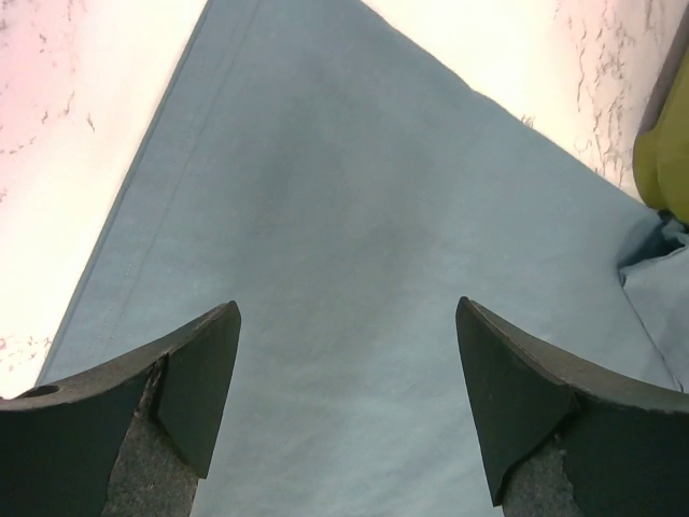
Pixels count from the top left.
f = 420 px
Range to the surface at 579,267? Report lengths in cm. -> 35.7 centimeters.
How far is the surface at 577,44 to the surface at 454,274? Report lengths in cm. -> 20.7 centimeters.
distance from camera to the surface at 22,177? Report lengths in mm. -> 222 millimeters.
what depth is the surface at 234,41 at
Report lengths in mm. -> 248 millimeters.
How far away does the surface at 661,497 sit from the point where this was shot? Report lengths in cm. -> 5.6 centimeters.
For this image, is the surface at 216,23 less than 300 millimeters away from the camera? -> Yes.
